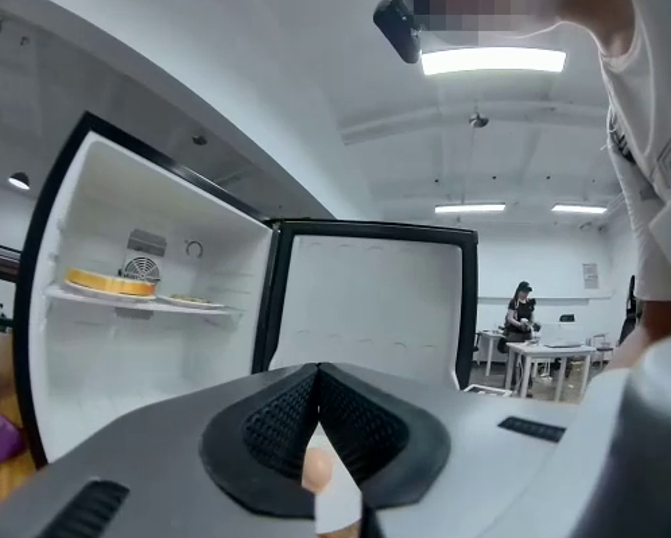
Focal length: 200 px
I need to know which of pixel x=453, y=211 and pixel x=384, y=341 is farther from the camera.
Pixel x=453, y=211 is the more distant one.
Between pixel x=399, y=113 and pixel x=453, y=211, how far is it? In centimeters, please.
Estimated: 190.8 centimeters.
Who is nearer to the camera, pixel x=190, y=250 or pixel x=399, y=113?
That would be pixel x=190, y=250.
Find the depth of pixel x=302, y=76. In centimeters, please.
Somewhere near 175.3 centimeters.
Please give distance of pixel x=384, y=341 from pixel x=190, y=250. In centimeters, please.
approx 50.3 centimeters
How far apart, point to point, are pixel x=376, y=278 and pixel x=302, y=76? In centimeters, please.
roughly 262.5 centimeters
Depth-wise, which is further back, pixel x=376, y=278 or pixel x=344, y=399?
Pixel x=376, y=278 is the farther one.
